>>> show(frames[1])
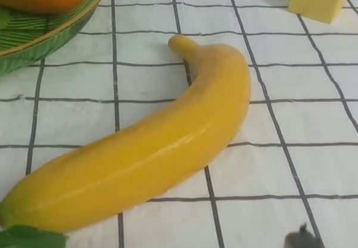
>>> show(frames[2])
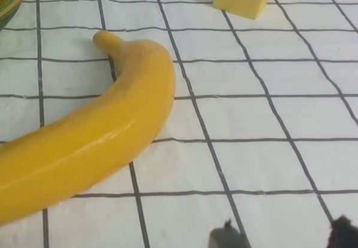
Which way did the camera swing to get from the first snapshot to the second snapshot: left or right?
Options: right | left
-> right
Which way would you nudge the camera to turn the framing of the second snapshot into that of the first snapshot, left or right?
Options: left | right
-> left
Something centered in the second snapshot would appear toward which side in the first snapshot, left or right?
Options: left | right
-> right
